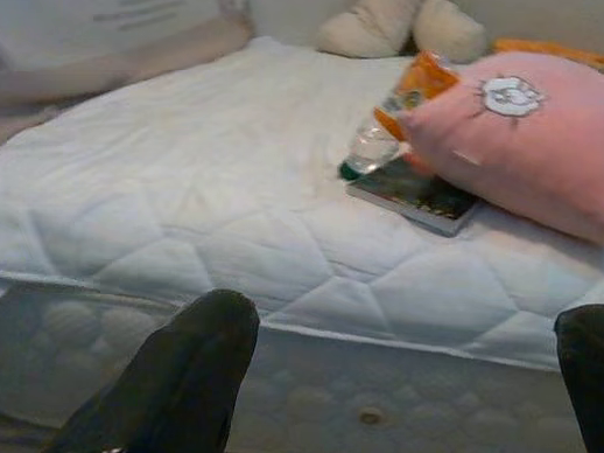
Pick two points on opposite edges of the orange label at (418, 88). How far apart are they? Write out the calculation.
Real size ≈ 9.0 cm
Edges: (383, 127), (441, 64)
Size in the image = sqrt((441 - 383)^2 + (127 - 64)^2) = 86 px
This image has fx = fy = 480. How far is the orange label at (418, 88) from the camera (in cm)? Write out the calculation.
Distance = focal length * real size / size in the image = 480 * 9.0 / 86 = 50.2 cm
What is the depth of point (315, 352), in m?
0.492
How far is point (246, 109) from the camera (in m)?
0.828
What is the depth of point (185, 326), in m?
0.080
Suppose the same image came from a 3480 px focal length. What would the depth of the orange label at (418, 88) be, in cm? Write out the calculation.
Distance = focal length * real size / size in the image = 3480 * 9.0 / 86 = 364.2 cm
